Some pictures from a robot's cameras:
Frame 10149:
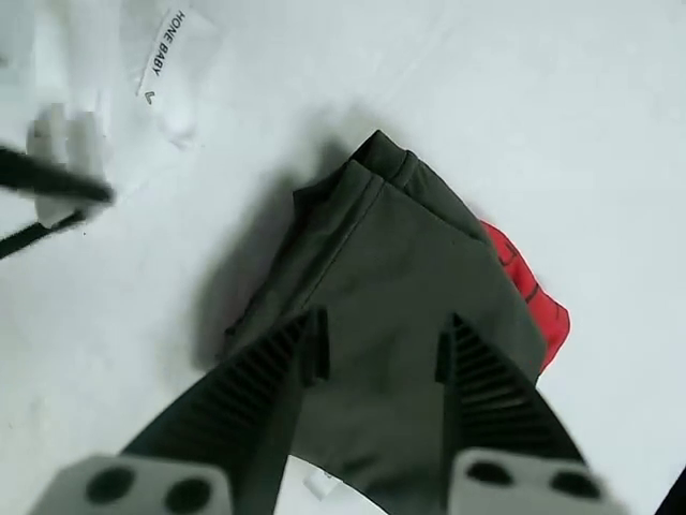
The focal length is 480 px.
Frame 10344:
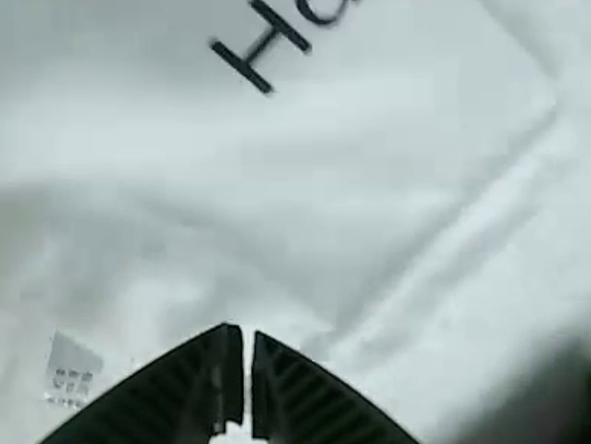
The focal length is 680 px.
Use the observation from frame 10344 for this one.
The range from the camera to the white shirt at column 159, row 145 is 195 mm.
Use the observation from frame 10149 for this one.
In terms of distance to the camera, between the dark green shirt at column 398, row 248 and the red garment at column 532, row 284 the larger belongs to the red garment.
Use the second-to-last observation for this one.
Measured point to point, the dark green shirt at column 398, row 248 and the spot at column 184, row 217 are 107 mm apart.
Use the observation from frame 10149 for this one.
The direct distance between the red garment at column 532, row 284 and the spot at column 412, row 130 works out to 115 mm.
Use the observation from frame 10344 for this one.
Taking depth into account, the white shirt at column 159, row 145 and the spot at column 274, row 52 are 41 mm apart.
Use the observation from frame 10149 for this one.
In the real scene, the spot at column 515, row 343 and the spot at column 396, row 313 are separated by 71 mm, point to point.
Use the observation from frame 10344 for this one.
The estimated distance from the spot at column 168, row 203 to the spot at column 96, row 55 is 45 mm.
